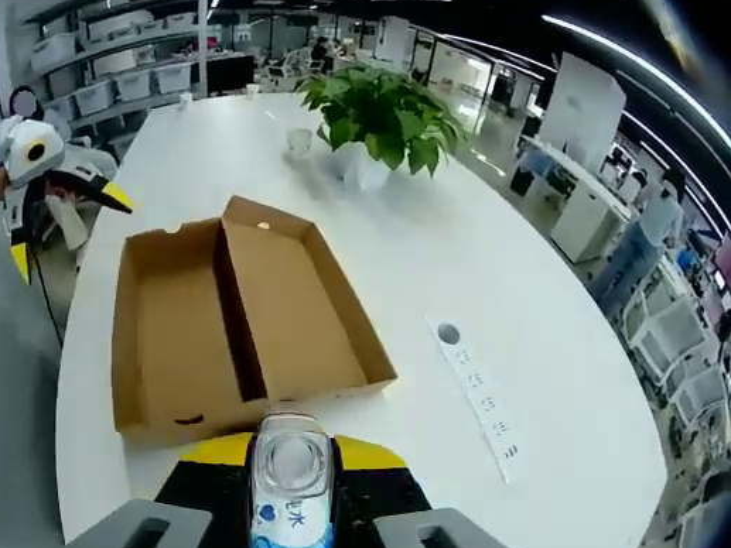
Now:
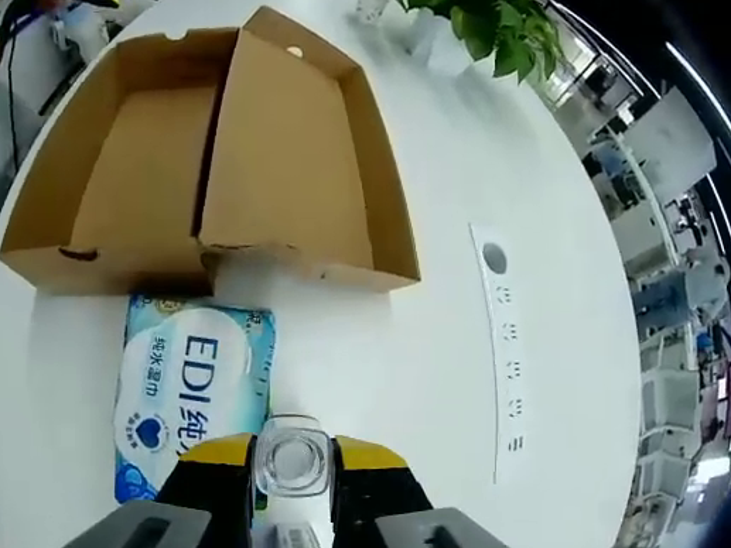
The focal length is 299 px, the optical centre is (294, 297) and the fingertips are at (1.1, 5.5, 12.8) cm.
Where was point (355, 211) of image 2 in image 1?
[342, 344]
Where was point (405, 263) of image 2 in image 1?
[385, 370]
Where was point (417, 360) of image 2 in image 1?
[414, 427]
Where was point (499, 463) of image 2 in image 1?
[503, 468]
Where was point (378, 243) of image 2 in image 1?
[364, 362]
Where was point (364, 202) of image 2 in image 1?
[345, 334]
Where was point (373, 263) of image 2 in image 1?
[366, 379]
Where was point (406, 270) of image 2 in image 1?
[387, 374]
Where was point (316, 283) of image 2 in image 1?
[334, 400]
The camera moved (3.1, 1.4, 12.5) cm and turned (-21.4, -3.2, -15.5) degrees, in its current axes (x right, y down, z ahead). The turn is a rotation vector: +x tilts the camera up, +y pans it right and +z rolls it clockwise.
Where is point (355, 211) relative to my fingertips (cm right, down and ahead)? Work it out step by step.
Same point in image 1: (342, 344)
Lens distortion: too large to triangulate
Estimated depth ~ 25.6 cm
Right of the camera ~ 5.5 cm
Down from the camera ~ -7.7 cm
Offset = (right, down, depth) - fingertips = (5.5, -7.7, 25.6) - (1.1, 5.5, 12.8) = (4.4, -13.2, 12.8) cm
Would the fingertips close on that exact spot? no
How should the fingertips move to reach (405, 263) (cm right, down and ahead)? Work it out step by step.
Same point in image 1: (385, 370)
Lens distortion: too large to triangulate
Estimated depth ~ 22.6 cm
Right of the camera ~ 8.8 cm
Down from the camera ~ -2.7 cm
Offset = (right, down, depth) - fingertips = (8.8, -2.7, 22.6) - (1.1, 5.5, 12.8) = (7.7, -8.2, 9.8) cm
Would the fingertips close on that exact spot? no
